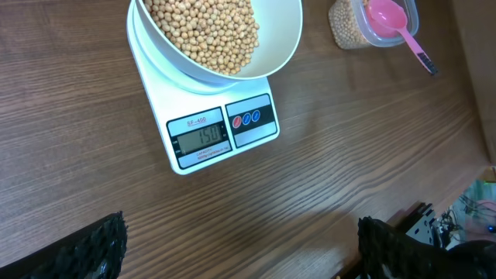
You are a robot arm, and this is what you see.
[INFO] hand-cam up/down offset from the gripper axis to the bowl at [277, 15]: 7.4 cm up
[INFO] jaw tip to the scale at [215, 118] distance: 21.1 cm
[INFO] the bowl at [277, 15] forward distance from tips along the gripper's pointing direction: 24.8 cm
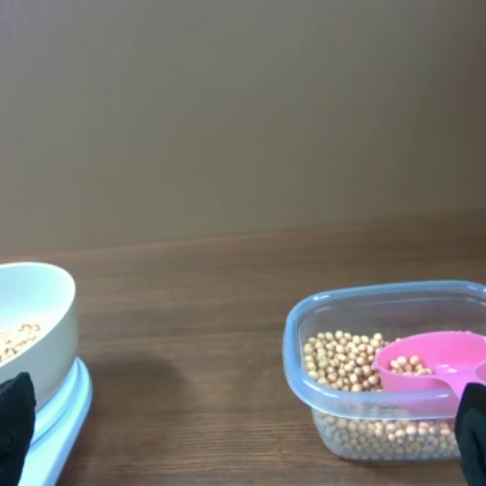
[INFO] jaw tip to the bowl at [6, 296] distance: 35.8 cm
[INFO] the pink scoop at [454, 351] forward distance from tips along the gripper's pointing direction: 17.3 cm
